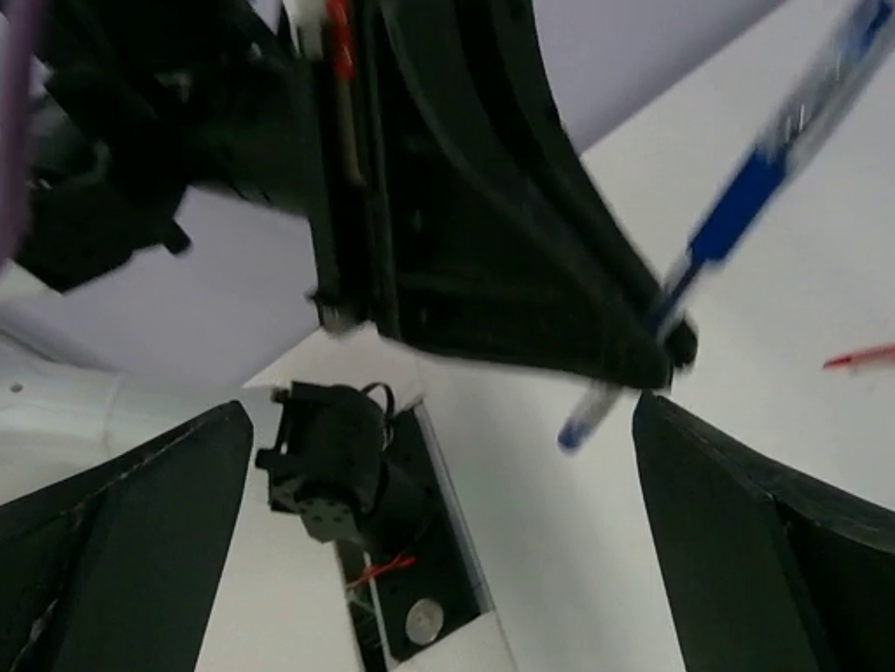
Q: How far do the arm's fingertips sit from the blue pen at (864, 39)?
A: 4.3 in
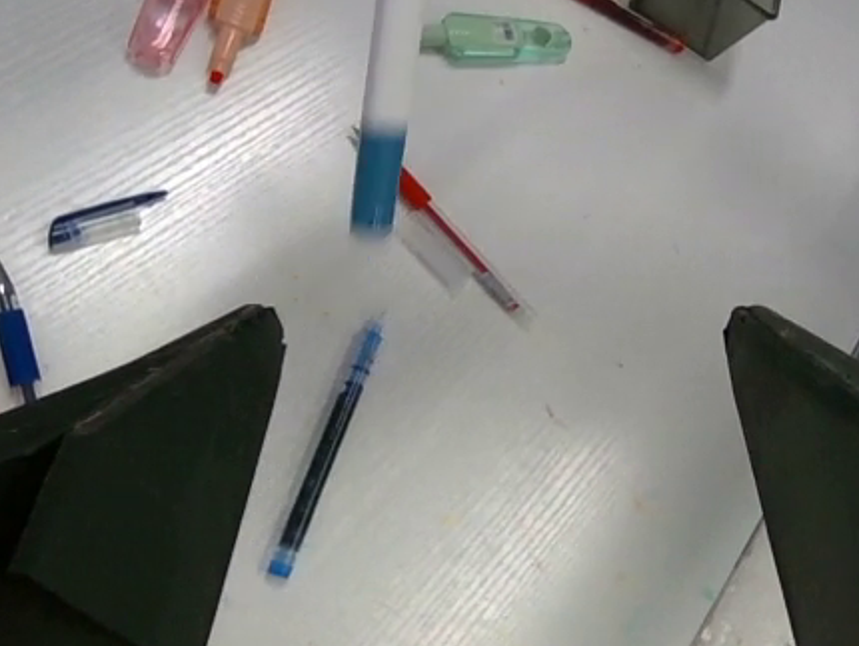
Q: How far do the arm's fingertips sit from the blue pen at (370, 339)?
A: 9.1 in
